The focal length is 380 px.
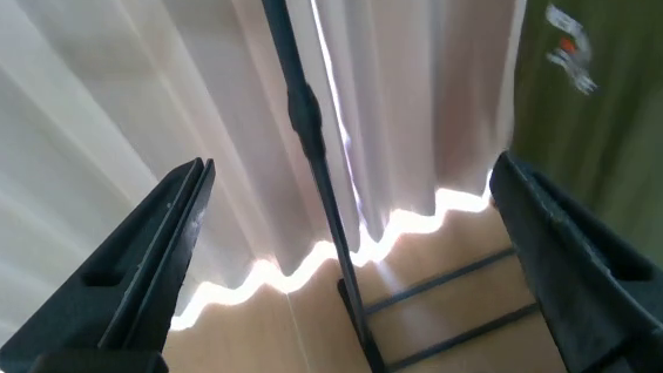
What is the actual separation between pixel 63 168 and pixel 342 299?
740 millimetres

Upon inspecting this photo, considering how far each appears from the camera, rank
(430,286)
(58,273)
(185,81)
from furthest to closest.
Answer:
1. (430,286)
2. (58,273)
3. (185,81)

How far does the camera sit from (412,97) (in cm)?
76.9

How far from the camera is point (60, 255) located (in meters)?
0.766

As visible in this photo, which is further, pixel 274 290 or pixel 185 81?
pixel 274 290

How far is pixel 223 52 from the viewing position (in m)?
0.582

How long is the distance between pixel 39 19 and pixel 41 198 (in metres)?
0.339

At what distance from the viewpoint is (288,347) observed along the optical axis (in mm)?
1019

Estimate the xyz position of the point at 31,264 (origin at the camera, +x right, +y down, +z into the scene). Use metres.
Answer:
(-0.620, 0.161, 0.760)

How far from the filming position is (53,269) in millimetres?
790

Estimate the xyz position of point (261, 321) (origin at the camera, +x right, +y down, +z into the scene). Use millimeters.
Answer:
(-201, 385, 1076)

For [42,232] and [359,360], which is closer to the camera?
[42,232]

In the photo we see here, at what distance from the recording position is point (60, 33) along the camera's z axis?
48.5 centimetres

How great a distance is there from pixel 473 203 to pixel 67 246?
1048 millimetres

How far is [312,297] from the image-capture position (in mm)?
1091

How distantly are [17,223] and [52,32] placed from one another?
397mm

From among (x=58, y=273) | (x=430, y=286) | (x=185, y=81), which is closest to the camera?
(x=185, y=81)

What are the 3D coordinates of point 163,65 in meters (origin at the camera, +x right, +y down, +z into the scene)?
(-0.254, -0.184, 0.566)

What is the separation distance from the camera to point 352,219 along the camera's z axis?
0.983m

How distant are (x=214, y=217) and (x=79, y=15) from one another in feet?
1.589

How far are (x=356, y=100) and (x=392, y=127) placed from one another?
0.135 meters

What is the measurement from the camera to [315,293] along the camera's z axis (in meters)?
1.096

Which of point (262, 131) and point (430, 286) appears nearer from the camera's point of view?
point (262, 131)
